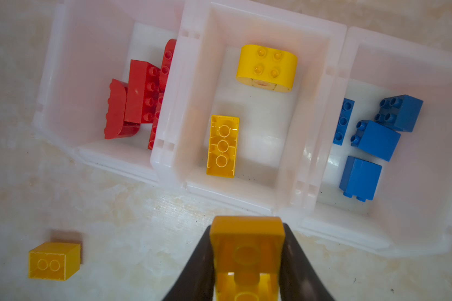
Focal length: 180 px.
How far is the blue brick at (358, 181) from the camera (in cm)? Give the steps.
Physical span ≈ 3.9 cm
Endpoints: (355, 195), (365, 160)
Span in the image = √((365 - 355)² + (195 - 160)²) = 36 px
Depth = focal length · physical span / span in the image = 180 · 3.9 / 36 = 19.5 cm
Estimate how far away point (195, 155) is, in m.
0.21
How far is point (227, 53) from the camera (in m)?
0.22
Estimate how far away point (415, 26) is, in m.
0.21
